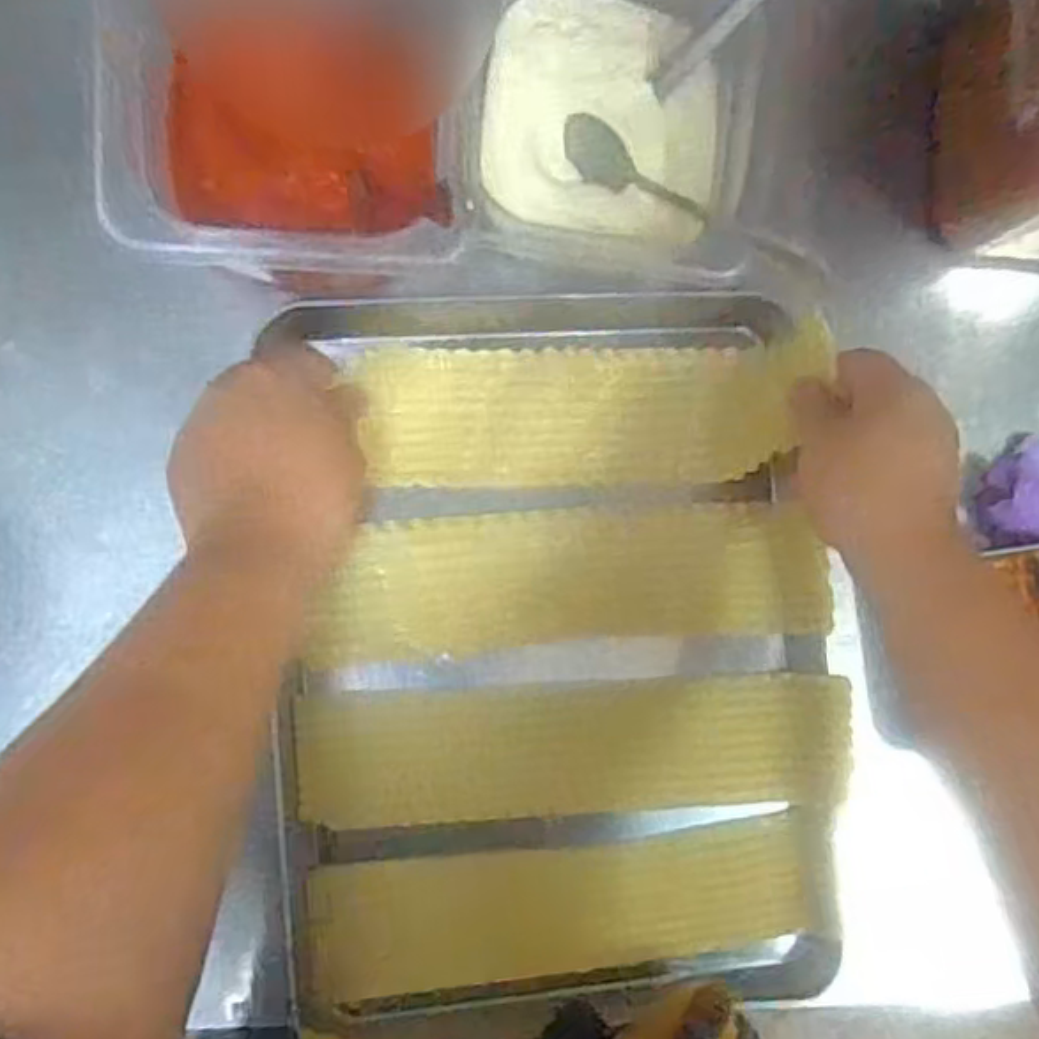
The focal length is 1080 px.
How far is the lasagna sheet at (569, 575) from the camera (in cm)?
62.3
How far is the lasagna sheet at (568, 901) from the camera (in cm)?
60.7
